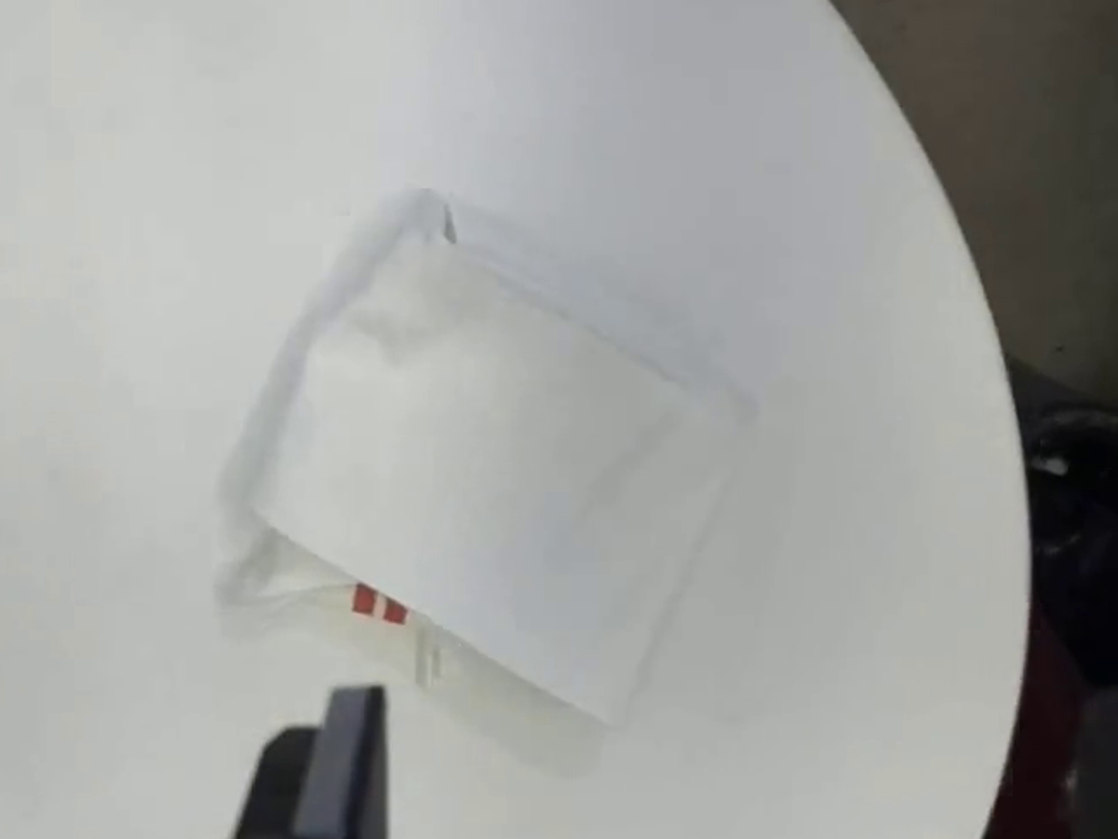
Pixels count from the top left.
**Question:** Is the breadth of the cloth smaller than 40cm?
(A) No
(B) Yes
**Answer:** B

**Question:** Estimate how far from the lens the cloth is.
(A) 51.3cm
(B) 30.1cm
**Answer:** A

